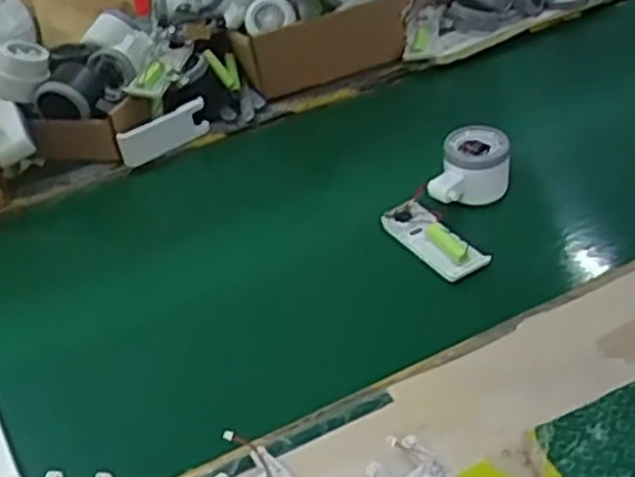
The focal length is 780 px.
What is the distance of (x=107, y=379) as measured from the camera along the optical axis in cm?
96.8

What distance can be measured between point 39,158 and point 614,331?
64.6cm

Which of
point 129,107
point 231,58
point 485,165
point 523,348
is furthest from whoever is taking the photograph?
point 231,58

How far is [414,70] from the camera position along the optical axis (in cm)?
96.6

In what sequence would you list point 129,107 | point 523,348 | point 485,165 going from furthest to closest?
point 129,107
point 485,165
point 523,348

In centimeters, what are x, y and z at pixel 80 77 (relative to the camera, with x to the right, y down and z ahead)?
(-26.5, -18.1, 88.2)

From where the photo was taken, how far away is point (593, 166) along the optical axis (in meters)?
0.861

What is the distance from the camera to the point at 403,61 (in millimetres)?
957

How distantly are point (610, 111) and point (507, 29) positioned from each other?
30.4 cm

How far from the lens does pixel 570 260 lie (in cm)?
95.4

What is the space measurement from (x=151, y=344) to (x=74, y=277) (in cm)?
13.1

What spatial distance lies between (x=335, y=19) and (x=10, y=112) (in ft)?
1.261

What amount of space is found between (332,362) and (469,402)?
1.711 feet

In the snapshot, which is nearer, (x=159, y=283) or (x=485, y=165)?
(x=485, y=165)

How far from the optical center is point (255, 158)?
3.016 feet

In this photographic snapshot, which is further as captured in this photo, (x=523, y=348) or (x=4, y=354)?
(x=4, y=354)

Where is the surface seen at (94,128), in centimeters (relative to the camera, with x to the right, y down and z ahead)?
(-24.0, -11.9, 85.0)

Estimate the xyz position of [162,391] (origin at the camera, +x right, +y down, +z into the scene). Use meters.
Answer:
(-0.197, 0.194, 1.003)

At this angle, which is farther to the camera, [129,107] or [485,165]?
[129,107]

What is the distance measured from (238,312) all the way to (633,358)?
0.547 metres

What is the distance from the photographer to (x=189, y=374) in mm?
1007

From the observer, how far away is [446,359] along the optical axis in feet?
1.853

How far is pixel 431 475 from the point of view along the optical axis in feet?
1.550
